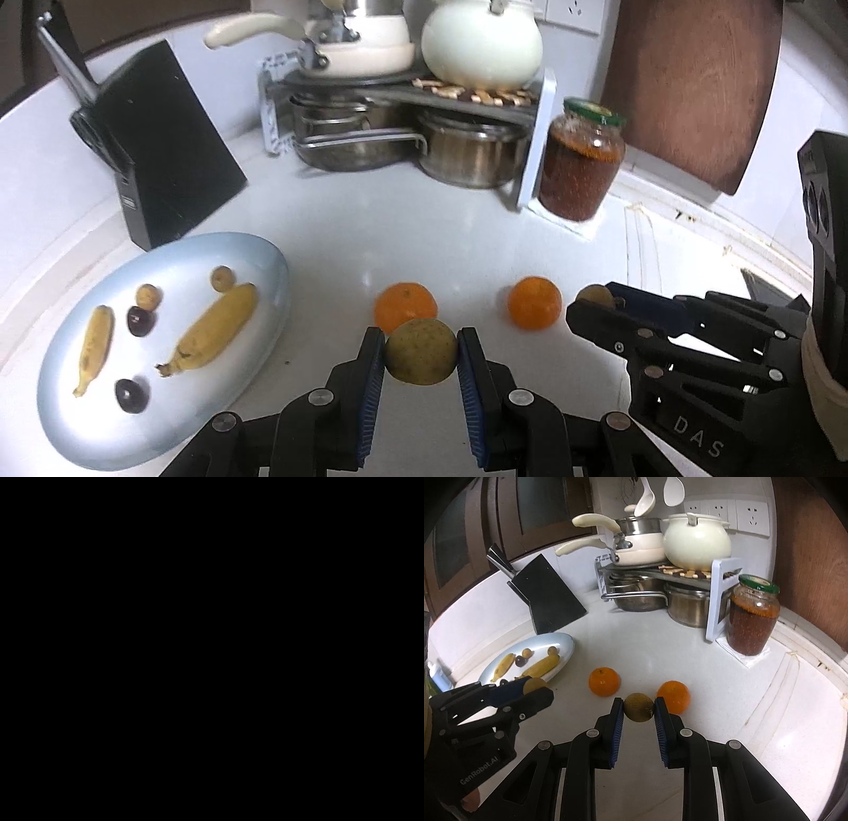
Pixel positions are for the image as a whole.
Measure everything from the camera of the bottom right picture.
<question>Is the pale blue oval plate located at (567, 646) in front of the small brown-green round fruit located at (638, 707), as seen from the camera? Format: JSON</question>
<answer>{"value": false}</answer>
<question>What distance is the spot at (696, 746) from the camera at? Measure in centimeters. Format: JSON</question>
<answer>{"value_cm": 6.7}</answer>
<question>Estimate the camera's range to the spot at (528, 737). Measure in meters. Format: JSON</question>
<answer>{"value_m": 0.195}</answer>
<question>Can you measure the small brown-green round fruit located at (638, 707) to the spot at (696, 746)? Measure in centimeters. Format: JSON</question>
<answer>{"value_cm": 5.3}</answer>
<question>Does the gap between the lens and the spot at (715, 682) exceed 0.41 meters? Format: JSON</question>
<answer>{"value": false}</answer>
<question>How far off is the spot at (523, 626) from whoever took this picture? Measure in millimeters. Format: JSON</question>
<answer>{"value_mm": 443}</answer>
